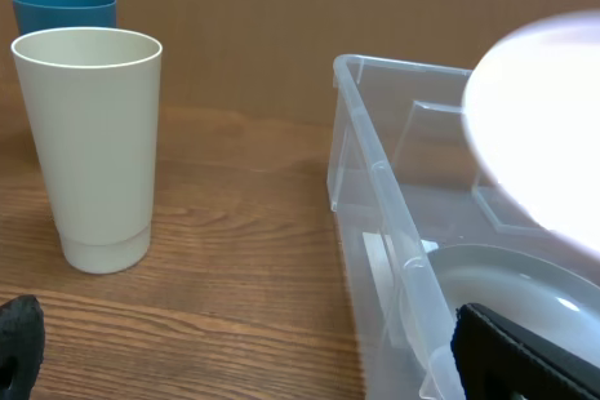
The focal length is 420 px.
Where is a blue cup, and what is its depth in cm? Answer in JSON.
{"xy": [48, 17], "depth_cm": 34.6}
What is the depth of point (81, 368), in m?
0.255
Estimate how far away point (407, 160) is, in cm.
47.3
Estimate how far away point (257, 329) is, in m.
0.294
